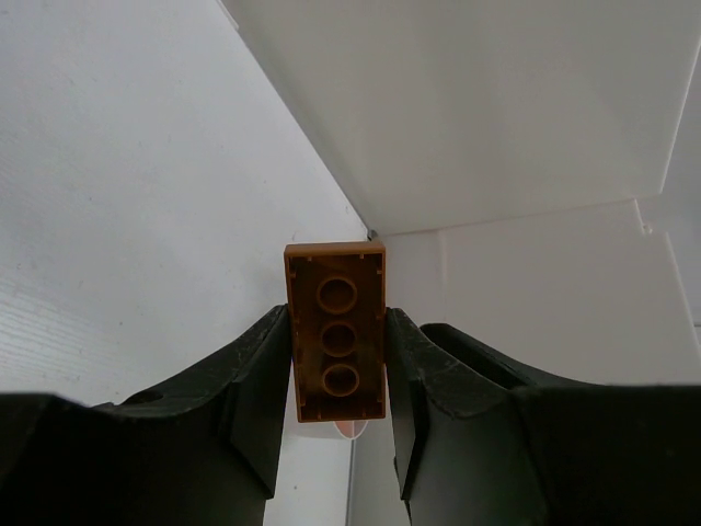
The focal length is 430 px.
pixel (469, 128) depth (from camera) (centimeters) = 68.5
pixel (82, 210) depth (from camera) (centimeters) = 31.4
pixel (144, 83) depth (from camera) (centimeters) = 38.0
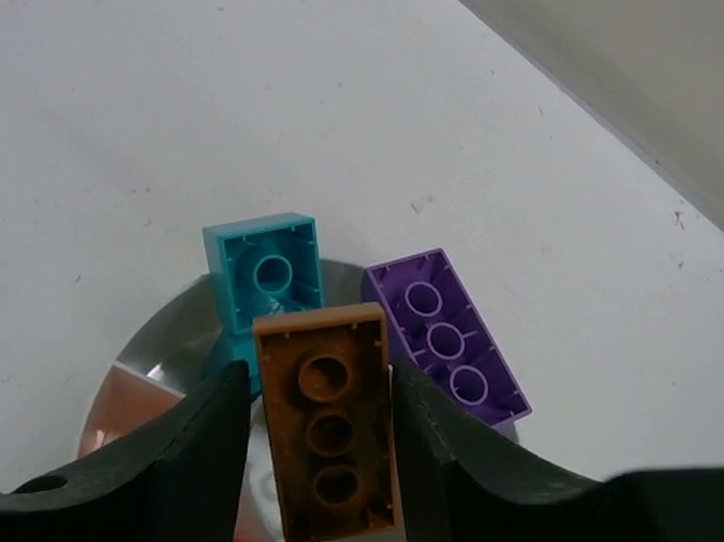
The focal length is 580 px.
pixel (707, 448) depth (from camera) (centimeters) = 36.2
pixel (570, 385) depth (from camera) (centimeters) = 34.3
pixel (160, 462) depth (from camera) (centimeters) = 8.1
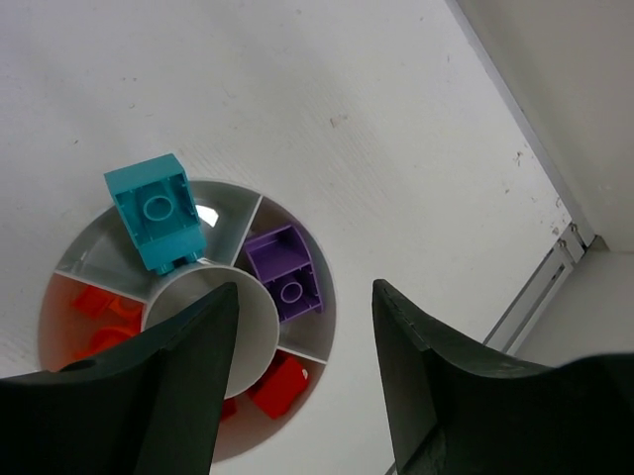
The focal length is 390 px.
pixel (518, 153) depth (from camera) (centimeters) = 41.8
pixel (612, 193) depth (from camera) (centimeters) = 43.8
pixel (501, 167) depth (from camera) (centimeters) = 40.8
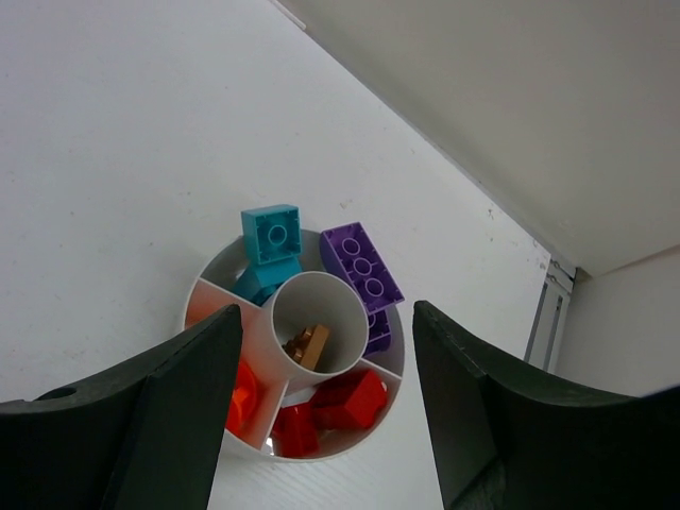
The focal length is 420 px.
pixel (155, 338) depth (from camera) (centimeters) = 30.9
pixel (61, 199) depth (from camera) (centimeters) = 31.8
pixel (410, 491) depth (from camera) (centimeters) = 34.9
